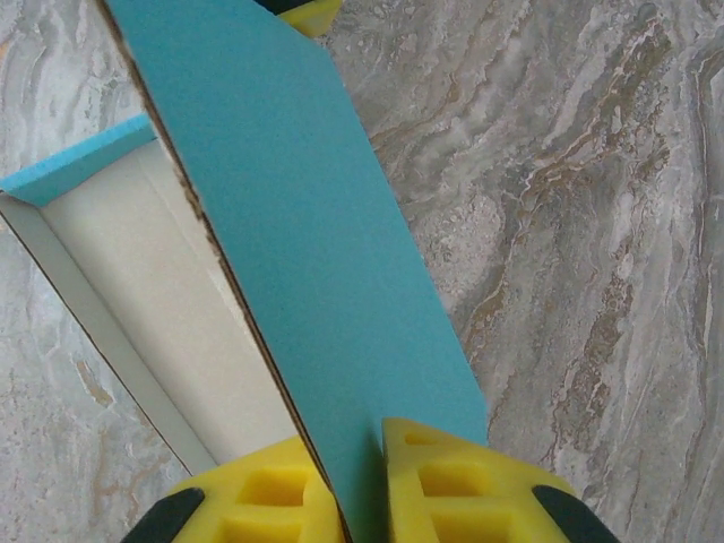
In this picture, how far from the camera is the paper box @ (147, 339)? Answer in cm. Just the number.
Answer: 20.0
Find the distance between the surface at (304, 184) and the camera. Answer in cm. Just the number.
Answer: 10.0
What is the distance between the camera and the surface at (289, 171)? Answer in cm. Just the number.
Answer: 9.3
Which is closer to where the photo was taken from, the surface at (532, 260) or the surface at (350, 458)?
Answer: surface at (350, 458)
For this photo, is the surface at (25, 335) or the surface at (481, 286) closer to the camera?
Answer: surface at (25, 335)
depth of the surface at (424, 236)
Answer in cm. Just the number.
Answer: 24.0
